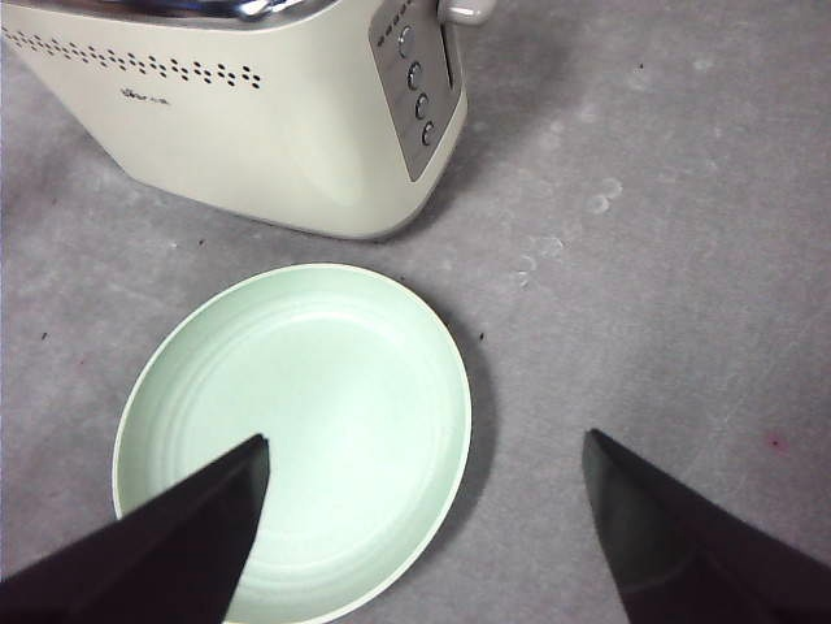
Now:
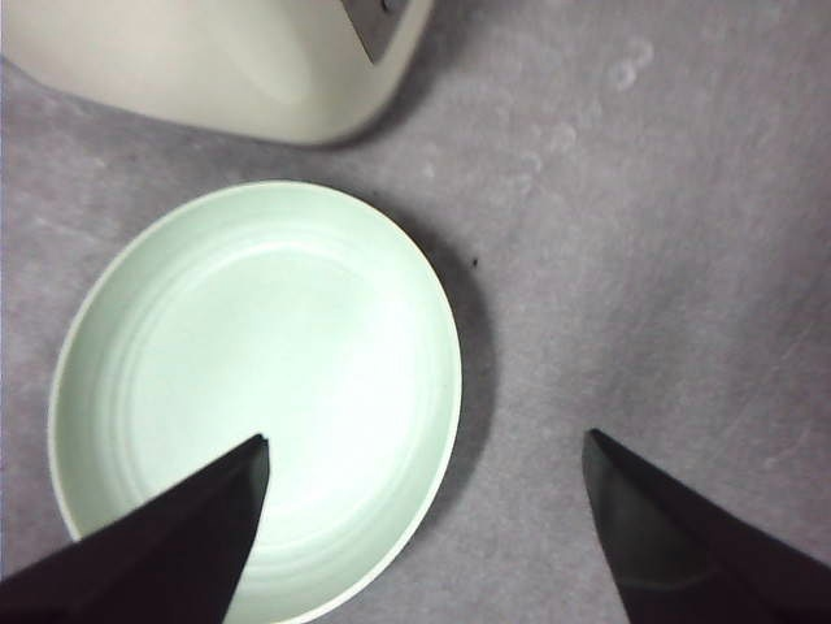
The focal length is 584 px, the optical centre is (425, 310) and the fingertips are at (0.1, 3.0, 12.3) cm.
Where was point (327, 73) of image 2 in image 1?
[379, 184]
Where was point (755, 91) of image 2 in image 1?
[698, 221]
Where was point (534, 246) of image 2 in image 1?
[529, 326]
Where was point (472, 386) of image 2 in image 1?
[477, 434]
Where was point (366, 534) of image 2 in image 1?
[381, 555]
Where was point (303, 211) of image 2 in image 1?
[346, 288]
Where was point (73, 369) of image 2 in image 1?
[138, 409]
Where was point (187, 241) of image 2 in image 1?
[247, 307]
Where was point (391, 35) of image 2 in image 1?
[427, 162]
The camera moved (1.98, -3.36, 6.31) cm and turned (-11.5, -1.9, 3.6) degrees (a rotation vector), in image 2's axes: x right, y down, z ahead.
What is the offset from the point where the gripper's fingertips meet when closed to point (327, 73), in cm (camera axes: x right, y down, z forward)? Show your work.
Same point in image 1: (379, 184)
Lens distortion: small
Corrected for the turn = (379, 184) rotated by (11.5, 1.9, -3.6) degrees = (384, 57)
Parallax in x = 384 - 327 = 57 px
Pixels from centre = 384 - 425 = -41 px
Depth = (focal length * move right - pixels from centre * move ahead) / parallax = (584 * 1.98 - (-41) * 6.31) / 57 = (1156.32 - (-258.71)) / 57 = 1415.03 / 57 = 24.8 cm
Right of the camera = (x - centre x) * depth / focal length = (327 - 425) * 24.8 / 584 = -4.2 cm
Down from the camera = (y - centre y) * depth / focal length = (73 - 310) * 24.8 / 584 = -10.1 cm
From the fingertips = (right, down, depth) - fingertips = (-4.2, -10.1, 24.8) - (0.1, 3.0, 12.3) = (-4.3, -13.1, 12.5) cm
Would the fingertips close on that exact spot? no
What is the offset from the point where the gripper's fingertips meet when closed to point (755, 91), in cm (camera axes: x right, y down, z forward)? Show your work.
Same point in image 1: (698, 221)
Lens distortion: small
Corrected for the turn = (698, 221) rotated by (11.5, 1.9, -3.6) degrees = (728, 74)
Parallax in x = 728 - 755 = -27 px
Pixels from centre = 728 - 425 = 303 px
Depth = (focal length * move right - pixels from centre * move ahead) / parallax = (584 * 1.98 - 303 * 6.31) / (-27) = (1156.32 - 1911.93) / (-27) = -755.61 / (-27) = 28.0 cm
Right of the camera ≈ 15.7 cm
Down from the camera ≈ -10.4 cm
From the fingertips = (right, down, depth) - fingertips = (15.7, -10.4, 28.0) - (0.1, 3.0, 12.3) = (15.6, -13.4, 15.7) cm
Would the fingertips close on that exact spot? no
